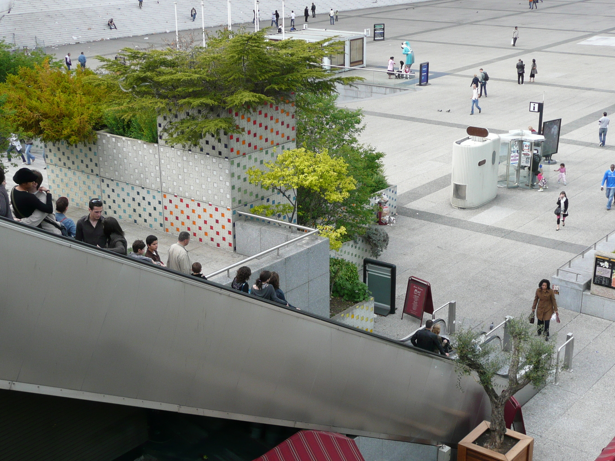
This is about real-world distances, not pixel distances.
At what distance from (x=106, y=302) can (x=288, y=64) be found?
791 cm

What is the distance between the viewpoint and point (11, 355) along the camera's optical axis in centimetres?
448

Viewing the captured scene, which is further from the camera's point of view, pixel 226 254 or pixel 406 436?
pixel 226 254

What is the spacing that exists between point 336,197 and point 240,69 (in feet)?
9.04

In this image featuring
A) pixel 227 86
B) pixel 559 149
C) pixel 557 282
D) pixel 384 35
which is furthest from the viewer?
pixel 384 35

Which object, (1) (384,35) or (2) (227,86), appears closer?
(2) (227,86)

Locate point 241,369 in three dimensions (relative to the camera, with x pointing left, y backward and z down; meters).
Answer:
(0.58, -6.22, 1.23)

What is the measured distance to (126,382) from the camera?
5.28m

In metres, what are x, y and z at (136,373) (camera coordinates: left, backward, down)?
(1.30, -5.32, 1.08)

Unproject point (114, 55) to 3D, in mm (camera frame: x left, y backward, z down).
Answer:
(12250, -44712, -11148)

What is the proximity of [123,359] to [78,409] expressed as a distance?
4.94ft

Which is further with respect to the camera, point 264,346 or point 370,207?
point 370,207

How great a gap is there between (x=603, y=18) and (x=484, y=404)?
58483mm

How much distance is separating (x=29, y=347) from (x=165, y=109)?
7944 mm

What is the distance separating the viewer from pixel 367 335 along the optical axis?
7.66 meters

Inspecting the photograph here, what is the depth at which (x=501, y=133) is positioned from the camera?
2749 cm

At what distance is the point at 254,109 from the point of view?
12236 millimetres

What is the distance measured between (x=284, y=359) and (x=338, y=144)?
34.7 feet

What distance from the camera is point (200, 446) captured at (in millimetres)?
7421

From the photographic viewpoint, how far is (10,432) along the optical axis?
19.1 feet

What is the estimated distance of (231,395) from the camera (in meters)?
6.17

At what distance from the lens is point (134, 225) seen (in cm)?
1361

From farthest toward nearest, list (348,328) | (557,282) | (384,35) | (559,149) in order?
1. (384,35)
2. (559,149)
3. (557,282)
4. (348,328)
